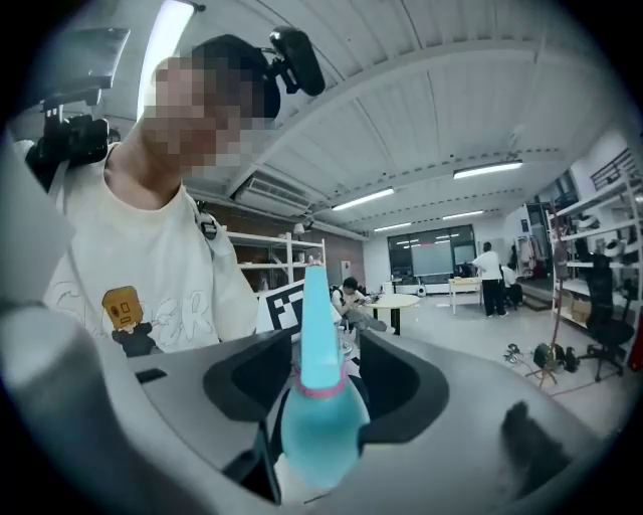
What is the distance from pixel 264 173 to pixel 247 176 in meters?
0.323

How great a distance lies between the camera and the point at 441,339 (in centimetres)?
216.3

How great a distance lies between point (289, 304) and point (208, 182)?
11.356 feet

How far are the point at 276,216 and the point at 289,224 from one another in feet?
1.495

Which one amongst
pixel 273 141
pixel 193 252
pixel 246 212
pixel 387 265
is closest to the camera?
pixel 193 252

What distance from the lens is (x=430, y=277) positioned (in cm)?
510.5

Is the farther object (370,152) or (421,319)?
(421,319)

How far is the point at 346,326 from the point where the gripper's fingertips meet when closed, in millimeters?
2504

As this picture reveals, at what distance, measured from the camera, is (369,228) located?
17.950 feet

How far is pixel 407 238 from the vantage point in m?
5.477

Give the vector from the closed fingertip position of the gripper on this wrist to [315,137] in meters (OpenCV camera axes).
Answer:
(-0.115, -1.689, 1.624)

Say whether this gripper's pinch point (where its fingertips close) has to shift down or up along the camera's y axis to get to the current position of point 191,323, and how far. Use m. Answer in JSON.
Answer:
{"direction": "down", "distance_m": 0.045}

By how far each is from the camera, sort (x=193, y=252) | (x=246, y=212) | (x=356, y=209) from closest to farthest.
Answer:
(x=193, y=252), (x=246, y=212), (x=356, y=209)

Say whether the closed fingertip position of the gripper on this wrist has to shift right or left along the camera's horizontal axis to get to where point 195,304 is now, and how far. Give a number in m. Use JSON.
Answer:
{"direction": "left", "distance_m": 0.199}

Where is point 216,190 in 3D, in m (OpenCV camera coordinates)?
(-2.175, -1.364, 2.521)

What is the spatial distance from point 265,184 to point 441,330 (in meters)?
4.426

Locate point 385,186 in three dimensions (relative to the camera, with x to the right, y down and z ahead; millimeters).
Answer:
(1247, -1492, 2856)

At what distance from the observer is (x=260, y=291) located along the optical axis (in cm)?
252.5

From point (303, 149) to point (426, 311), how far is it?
4.805 m

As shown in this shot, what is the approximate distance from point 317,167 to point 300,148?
545 millimetres

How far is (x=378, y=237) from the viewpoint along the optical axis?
19.319 ft

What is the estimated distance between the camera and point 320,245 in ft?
12.399

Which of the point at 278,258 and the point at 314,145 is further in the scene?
the point at 278,258

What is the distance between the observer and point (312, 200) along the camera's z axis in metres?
3.565

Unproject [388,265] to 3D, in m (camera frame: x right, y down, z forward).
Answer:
(2.467, 0.250, 5.673)

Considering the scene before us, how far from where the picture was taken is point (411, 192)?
332.1 centimetres

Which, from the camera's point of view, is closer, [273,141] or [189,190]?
[273,141]
